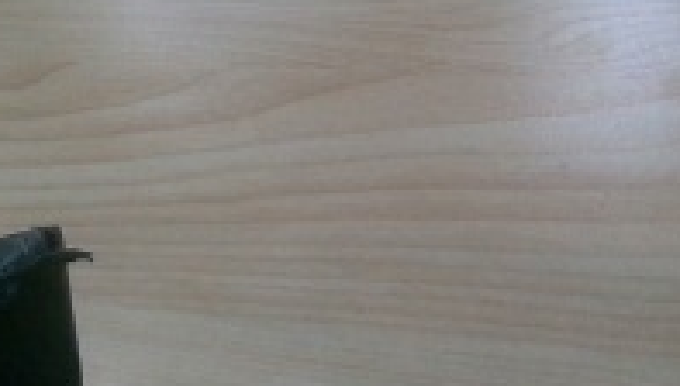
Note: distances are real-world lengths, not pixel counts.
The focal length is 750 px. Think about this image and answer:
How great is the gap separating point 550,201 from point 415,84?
56 millimetres

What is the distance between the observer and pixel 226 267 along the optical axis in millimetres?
170

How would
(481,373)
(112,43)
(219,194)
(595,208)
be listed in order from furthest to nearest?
(112,43), (219,194), (595,208), (481,373)

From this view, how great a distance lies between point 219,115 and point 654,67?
0.385 ft

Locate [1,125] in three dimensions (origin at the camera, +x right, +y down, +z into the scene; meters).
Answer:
(-0.097, -0.019, 0.222)

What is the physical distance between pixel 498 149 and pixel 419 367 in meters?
0.063

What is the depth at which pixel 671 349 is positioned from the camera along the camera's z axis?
137 millimetres

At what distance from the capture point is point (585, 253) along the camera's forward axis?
0.511ft

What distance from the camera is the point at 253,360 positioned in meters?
0.151

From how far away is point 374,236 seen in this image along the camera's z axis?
0.169m

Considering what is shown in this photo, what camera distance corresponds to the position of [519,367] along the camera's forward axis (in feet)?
0.458

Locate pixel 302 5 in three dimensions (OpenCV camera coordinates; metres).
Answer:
(-0.012, -0.060, 0.242)

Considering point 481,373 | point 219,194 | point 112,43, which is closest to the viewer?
point 481,373

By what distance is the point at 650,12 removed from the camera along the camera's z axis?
0.690 ft

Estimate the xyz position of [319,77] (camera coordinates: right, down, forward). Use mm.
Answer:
(-6, -33, 214)

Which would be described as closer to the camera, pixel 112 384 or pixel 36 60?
pixel 112 384

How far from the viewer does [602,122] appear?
7.18 inches

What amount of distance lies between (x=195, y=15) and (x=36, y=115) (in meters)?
0.059

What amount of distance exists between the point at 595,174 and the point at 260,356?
0.282ft

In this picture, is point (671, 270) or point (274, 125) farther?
point (274, 125)

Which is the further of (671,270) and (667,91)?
(667,91)

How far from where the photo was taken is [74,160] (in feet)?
0.675
